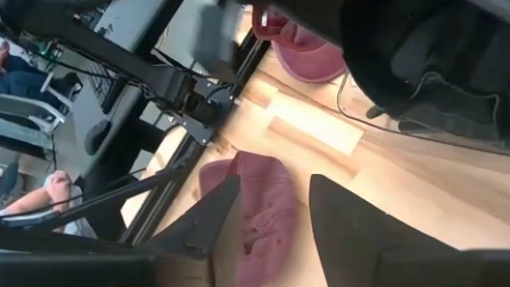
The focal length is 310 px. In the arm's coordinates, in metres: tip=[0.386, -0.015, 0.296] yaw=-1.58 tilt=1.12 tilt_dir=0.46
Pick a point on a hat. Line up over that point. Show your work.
Hat: at (267, 185)
Where the gripper would land: (479, 282)
Gap right in the picture ≈ -0.227 m
Gap up in the picture ≈ 0.157 m
Picture right, in the arm's axes = (cos(yaw), sin(yaw)) = (cos(-1.58), sin(-1.58)) = (-0.009, -1.000)
Picture up, in the arm's axes = (-sin(yaw), cos(yaw)) = (1.000, -0.009)
Move = gap right × picture right + gap up × picture up = -0.227 × (-0.009, -1.000) + 0.157 × (1.000, -0.009) = (0.159, 0.226) m
New position = tip + move = (0.386, -0.015) + (0.159, 0.226) = (0.545, 0.211) m
Length of the move = √(0.159² + 0.226²) = 0.276 m
Lined up to begin with (within 0.02 m)? 0.276 ≥ 0.02, so no
